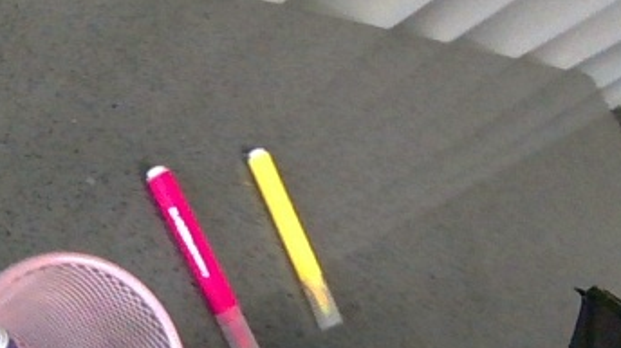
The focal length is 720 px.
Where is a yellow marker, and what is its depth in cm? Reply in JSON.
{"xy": [262, 168], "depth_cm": 51.4}
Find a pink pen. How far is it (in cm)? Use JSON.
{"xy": [179, 217], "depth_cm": 44.0}
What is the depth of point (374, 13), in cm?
72.9
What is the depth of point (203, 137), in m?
0.51
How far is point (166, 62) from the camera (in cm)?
52.5
